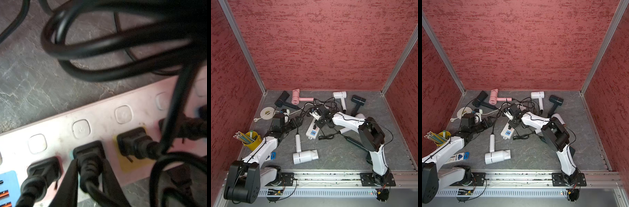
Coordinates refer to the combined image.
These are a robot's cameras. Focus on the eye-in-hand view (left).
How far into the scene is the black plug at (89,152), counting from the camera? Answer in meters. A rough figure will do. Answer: About 0.10 m from the camera.
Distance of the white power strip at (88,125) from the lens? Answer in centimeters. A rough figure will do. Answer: Somewhere near 11 cm.
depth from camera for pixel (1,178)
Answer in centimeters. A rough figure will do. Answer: I'd say 9 cm.
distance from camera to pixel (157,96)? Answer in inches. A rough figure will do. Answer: Pixel (157,96) sits about 5 in away.
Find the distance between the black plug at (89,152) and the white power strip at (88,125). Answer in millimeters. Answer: It comes to 23 mm.
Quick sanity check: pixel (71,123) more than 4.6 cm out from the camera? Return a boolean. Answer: true
